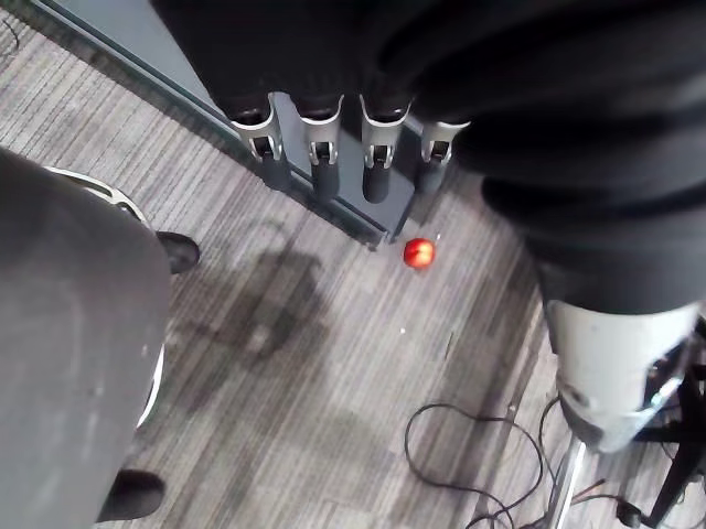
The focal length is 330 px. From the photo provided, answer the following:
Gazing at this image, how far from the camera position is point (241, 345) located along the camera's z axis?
1.993 feet

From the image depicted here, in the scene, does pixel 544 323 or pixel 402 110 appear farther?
pixel 544 323

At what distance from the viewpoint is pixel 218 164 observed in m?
0.607

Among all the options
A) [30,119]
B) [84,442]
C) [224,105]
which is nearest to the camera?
[224,105]

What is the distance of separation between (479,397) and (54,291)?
2.701 ft

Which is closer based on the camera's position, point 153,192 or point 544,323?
point 153,192

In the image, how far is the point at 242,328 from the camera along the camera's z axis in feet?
1.998

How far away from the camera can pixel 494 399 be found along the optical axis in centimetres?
80.6

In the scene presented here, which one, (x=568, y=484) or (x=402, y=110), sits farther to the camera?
(x=568, y=484)

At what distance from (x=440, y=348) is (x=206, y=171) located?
598 millimetres

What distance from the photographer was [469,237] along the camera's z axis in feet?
2.612

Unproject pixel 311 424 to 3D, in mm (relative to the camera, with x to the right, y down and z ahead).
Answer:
(-99, 293, 648)

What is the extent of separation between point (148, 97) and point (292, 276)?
0.393m

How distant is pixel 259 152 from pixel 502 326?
2.649 ft

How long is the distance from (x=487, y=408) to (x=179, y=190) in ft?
2.632

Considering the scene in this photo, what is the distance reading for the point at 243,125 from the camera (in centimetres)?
11.5

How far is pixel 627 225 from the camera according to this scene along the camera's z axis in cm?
8.3

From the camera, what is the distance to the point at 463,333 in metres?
0.781

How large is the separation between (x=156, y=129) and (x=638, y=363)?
703mm

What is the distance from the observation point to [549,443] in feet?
2.840

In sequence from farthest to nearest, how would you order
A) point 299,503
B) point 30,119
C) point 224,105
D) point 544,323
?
1. point 544,323
2. point 299,503
3. point 30,119
4. point 224,105

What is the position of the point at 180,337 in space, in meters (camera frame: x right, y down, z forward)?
(-0.314, 0.110, 0.574)

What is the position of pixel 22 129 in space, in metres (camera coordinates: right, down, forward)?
(-0.527, -0.223, 0.509)
